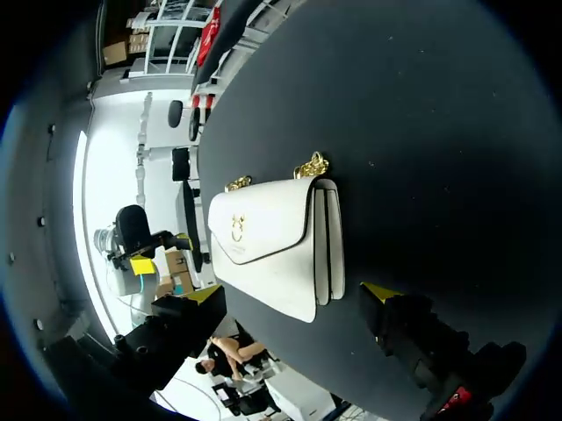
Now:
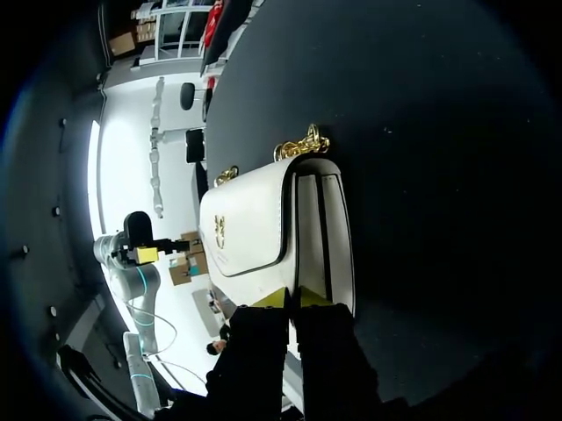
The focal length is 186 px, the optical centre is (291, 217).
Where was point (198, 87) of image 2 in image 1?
[184, 105]
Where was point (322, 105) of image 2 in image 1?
[322, 138]
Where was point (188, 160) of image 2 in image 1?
[174, 179]
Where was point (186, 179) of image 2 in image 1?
[171, 197]
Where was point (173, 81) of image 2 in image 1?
[160, 97]
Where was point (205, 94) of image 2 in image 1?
[193, 113]
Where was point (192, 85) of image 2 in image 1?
[181, 103]
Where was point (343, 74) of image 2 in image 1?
[339, 116]
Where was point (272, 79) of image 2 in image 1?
[278, 111]
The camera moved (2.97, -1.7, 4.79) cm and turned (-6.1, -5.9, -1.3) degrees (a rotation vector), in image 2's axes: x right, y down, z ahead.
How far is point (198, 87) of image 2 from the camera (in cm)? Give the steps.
Match in image 1: (184, 105)
Lens distortion: too large to triangulate
Estimated depth: about 245.3 cm
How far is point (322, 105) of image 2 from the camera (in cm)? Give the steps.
Match in image 1: (322, 138)
Lens distortion: too large to triangulate
Estimated depth: about 11.9 cm
